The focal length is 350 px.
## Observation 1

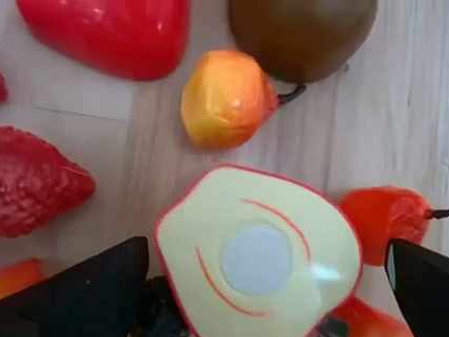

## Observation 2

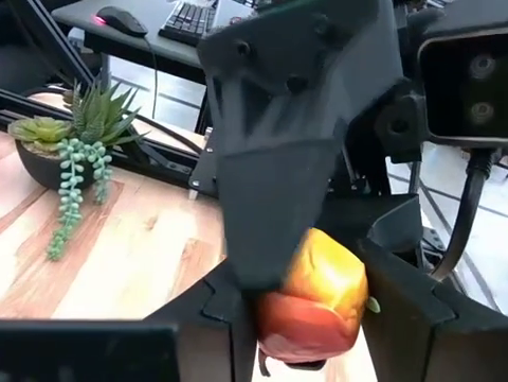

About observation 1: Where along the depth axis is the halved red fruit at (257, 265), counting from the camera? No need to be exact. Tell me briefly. That's 9 cm.
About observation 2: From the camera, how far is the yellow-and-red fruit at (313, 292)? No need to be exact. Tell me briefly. I'd estimate 8 cm.
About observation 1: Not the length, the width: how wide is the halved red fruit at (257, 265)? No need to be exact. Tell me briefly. Just about 5 cm.
